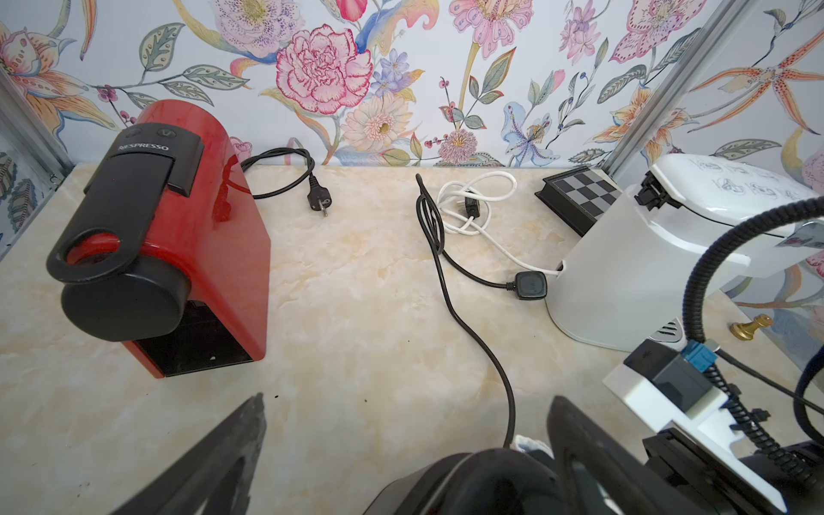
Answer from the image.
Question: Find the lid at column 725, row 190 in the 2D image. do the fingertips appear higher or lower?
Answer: Lower

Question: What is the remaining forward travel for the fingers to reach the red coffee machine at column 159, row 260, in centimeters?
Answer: 10.5 cm

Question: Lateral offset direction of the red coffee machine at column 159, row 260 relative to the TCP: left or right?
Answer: Left

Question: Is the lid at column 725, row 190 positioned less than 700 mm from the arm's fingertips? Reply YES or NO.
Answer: YES

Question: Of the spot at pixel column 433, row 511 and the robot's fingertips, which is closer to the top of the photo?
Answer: The robot's fingertips

